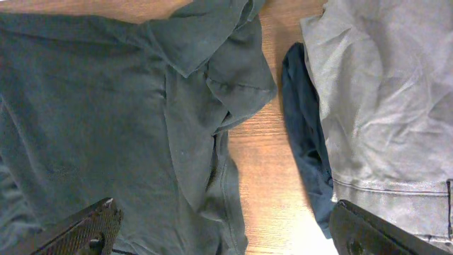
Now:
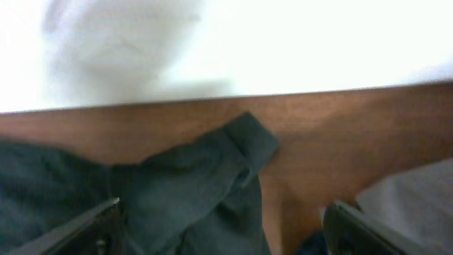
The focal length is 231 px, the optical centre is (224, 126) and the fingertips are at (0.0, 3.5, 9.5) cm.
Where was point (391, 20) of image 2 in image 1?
out of view
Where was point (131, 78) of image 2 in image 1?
out of view
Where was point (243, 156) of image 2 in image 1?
out of view
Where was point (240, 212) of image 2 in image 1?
[246, 40]
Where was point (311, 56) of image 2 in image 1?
out of view
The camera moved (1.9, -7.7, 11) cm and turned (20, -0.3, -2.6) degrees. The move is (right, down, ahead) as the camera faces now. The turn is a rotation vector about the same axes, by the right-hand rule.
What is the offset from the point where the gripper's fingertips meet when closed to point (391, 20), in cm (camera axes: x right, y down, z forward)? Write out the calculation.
Match in image 1: out of view, so can't triangulate
Estimated depth: about 13.8 cm
Right of the camera: about 10.2 cm
Down from the camera: about -6.5 cm
From the fingertips = (right, down, depth) - fingertips = (10.2, -6.5, 13.8) - (0.0, 3.5, 9.5) = (10.2, -10.0, 4.3) cm
Between the fingers? no
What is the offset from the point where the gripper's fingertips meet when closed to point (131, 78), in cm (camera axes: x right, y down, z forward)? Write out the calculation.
Match in image 1: out of view, so can't triangulate
Estimated depth: about 21.1 cm
Right of the camera: about -8.6 cm
Down from the camera: about -4.5 cm
From the fingertips = (right, down, depth) - fingertips = (-8.6, -4.5, 21.1) - (0.0, 3.5, 9.5) = (-8.6, -8.0, 11.6) cm
Between the fingers? no
